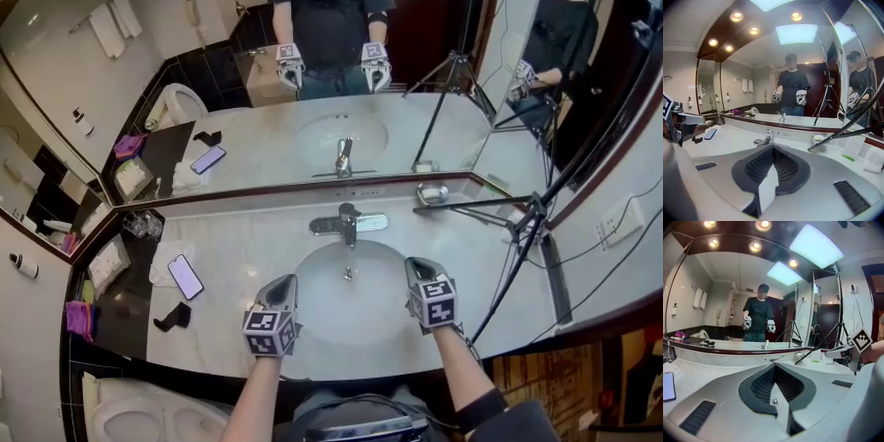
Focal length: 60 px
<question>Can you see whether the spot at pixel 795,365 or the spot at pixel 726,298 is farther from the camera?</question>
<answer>spot at pixel 726,298</answer>
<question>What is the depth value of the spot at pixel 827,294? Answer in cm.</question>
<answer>72.5</answer>
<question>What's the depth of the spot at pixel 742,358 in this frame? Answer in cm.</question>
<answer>40.1</answer>
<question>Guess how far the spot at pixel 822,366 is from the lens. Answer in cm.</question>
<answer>49.2</answer>
